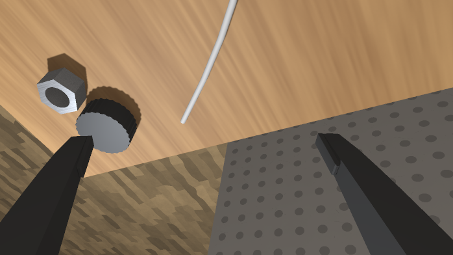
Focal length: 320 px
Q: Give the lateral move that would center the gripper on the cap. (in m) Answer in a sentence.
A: I need to move sideways to line up with the cap, and the move is 0.070 m left.
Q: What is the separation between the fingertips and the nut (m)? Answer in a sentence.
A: The separation between the fingertips and the nut measures 0.177 m.
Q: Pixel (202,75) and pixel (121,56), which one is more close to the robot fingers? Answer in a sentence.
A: Between pixel (202,75) and pixel (121,56), my fingertips are closest to pixel (202,75).
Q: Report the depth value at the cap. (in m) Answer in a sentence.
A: Measured from the camera, the cap is 0.264 m away.
